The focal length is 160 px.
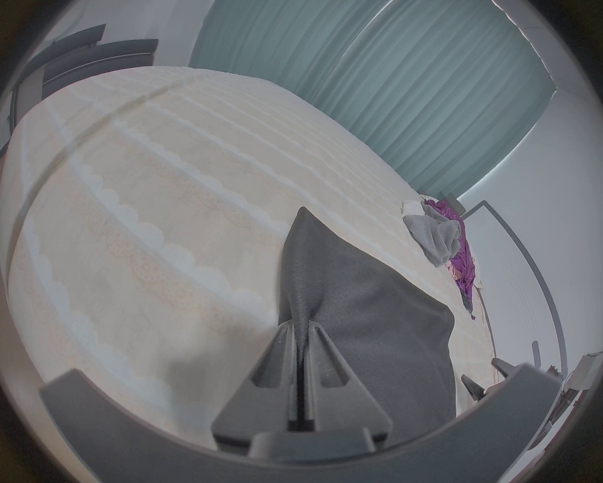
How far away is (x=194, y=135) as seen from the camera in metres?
0.165

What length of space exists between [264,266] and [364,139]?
157.1 centimetres

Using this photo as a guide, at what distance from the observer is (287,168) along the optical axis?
0.226 metres

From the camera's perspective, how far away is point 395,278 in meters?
0.189

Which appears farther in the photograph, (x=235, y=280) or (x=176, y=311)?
(x=235, y=280)

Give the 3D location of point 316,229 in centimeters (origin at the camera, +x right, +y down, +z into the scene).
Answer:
(1.6, -1.3, 16.7)

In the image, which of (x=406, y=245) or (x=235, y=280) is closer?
(x=235, y=280)

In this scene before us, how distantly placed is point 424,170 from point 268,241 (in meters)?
1.770

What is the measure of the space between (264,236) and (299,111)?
0.681 meters

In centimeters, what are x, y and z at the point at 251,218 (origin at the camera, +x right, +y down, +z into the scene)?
(-4.6, -2.2, 14.6)

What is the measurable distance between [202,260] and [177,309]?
0.122 ft

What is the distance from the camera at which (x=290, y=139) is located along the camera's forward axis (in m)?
0.300

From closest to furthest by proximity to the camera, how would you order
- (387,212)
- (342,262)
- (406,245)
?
(342,262) → (406,245) → (387,212)

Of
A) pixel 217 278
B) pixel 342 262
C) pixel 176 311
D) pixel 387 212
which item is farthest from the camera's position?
pixel 387 212

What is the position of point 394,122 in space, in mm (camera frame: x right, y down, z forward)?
(788, -1014, 1063)

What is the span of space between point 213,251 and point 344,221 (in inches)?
6.89

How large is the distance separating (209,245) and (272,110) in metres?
0.461

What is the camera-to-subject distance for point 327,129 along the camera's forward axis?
57.1 centimetres

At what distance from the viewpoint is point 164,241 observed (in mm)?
94

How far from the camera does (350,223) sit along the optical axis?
0.231 m

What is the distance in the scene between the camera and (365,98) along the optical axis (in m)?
1.014

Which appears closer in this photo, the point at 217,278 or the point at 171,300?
the point at 171,300

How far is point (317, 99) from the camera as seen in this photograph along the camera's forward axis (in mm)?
1124
